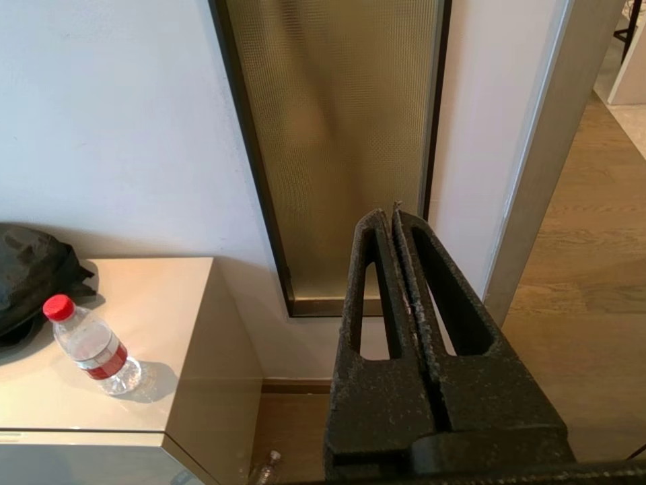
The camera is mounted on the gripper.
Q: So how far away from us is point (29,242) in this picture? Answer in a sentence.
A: It's about 79.3 cm away.
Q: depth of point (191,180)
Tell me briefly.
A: Approximately 73.6 cm.
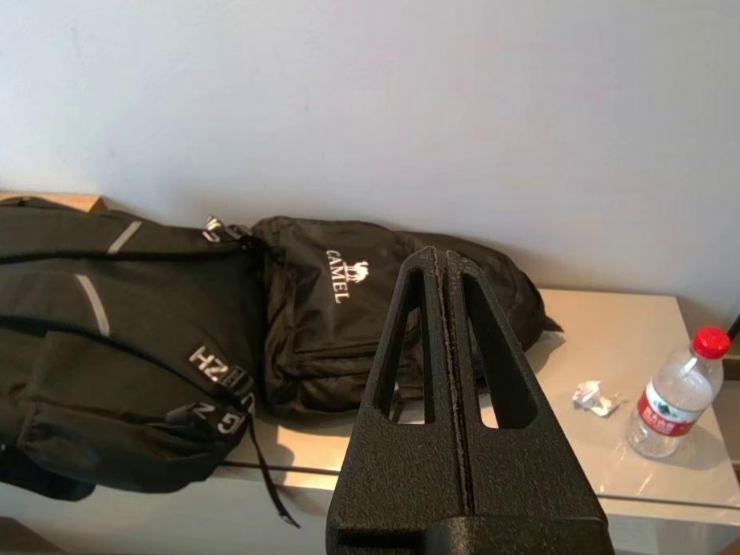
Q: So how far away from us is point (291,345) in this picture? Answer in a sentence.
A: It's about 69.1 cm away.
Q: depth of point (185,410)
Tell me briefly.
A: Approximately 53.5 cm.
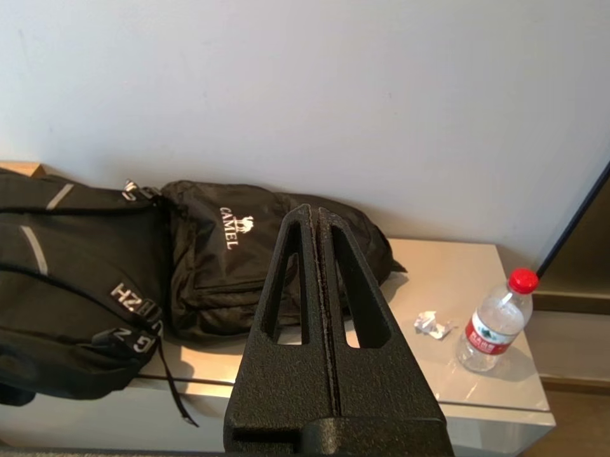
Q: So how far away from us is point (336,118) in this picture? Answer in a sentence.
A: It's about 68.4 cm away.
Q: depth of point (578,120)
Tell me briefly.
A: Approximately 66.6 cm.
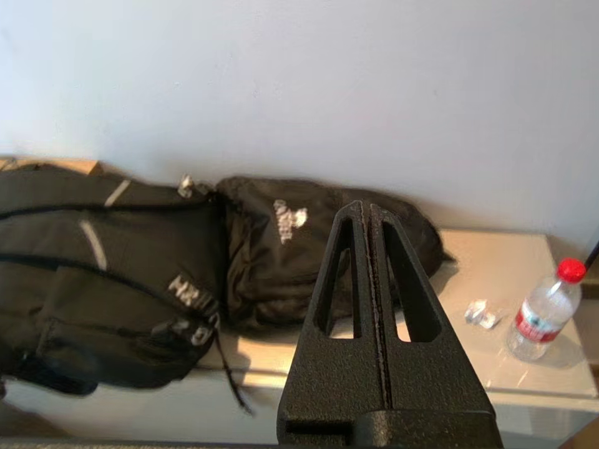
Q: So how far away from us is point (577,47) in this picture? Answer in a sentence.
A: It's about 54.5 cm away.
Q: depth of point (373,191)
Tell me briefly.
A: Approximately 77.5 cm.
